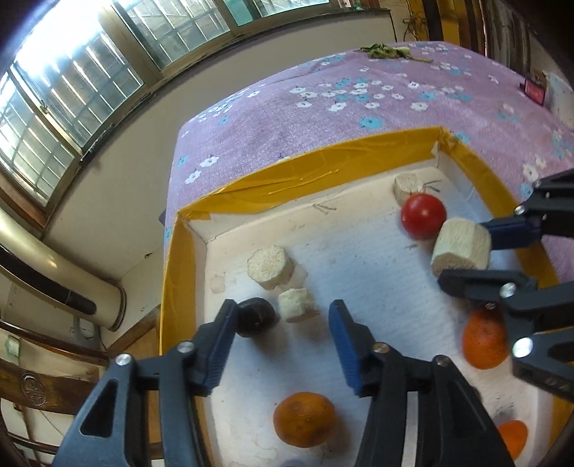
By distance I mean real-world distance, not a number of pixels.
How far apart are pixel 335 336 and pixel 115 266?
188.6 centimetres

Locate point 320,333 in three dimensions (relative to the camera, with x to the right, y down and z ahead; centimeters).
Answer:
(2.2, 5.0, 12.2)

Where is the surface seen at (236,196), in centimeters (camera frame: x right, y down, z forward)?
(-3.5, -3.8, 15.9)

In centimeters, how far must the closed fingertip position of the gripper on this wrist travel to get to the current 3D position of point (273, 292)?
1.6

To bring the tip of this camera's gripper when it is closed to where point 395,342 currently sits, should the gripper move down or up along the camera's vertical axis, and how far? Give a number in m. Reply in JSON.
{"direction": "down", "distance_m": 0.019}

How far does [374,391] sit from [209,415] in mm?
110

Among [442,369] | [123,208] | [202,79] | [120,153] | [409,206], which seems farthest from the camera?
[123,208]

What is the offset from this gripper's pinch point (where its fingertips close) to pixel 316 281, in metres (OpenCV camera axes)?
(0.021, -0.013, 0.009)

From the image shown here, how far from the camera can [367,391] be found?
0.207 feet

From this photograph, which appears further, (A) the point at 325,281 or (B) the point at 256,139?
(B) the point at 256,139

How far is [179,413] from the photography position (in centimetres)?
4.4

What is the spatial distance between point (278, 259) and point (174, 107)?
1101mm

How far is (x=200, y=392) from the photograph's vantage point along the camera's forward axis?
0.063 m

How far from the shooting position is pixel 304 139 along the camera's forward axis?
0.227 meters

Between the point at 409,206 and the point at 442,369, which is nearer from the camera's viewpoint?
the point at 442,369

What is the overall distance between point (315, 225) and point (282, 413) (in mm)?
124

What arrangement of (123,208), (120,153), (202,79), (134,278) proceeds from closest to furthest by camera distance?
1. (202,79)
2. (120,153)
3. (123,208)
4. (134,278)

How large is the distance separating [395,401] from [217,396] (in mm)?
115

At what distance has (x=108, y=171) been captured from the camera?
88.8 centimetres

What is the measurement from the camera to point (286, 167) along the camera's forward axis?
0.487 ft

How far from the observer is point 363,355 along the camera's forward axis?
71 millimetres

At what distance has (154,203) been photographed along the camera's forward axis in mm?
1175

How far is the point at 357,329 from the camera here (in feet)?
0.285

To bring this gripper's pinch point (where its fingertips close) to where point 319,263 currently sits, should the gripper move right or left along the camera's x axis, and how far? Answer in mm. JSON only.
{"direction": "right", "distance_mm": 24}

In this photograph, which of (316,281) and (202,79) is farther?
(202,79)

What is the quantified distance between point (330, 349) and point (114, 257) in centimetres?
178.4

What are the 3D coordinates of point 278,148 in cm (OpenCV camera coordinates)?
(-0.5, -11.2, 23.3)
